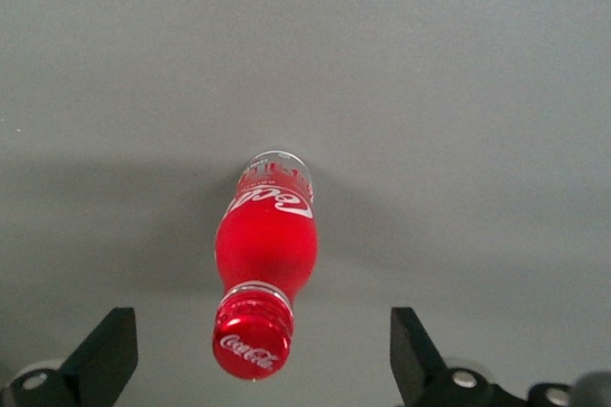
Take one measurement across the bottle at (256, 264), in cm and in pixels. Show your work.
Physical size ≈ 4.0 cm
Endpoints: (217, 264), (313, 266)
Size in pixels = √((313 − 217)² + (266 − 264)²) = 96 px
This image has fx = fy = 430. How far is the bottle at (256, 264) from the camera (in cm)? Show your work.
Depth = focal length × physical size / size in pixels = 430 × 4.0 / 96 = 17.9 cm
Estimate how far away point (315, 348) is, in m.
0.352
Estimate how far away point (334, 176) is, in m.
0.315
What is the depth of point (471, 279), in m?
0.336
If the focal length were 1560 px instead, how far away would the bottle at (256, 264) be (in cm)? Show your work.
Depth = focal length × physical size / size in pixels = 1560 × 4.0 / 96 = 65.0 cm
